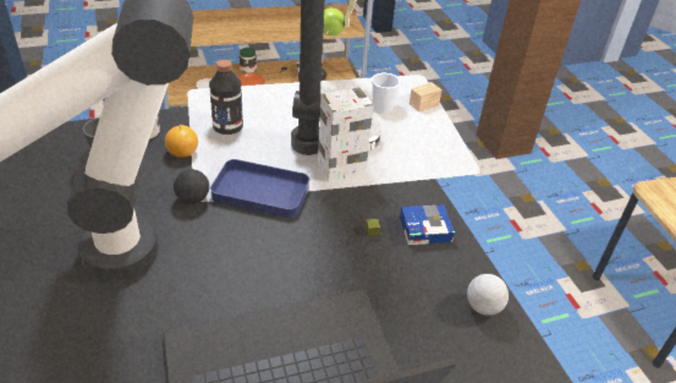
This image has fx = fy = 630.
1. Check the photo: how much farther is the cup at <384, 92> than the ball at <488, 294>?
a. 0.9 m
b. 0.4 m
b
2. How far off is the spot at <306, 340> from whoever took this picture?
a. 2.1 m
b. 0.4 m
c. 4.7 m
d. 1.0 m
d
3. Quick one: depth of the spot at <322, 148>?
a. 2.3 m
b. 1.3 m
b
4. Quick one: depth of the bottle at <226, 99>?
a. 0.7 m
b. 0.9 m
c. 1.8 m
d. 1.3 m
d
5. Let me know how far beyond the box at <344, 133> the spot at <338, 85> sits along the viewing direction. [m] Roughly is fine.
0.3 m
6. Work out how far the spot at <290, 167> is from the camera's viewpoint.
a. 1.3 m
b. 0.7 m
a
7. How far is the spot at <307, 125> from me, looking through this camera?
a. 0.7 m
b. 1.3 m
b
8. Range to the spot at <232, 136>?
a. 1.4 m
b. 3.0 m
a
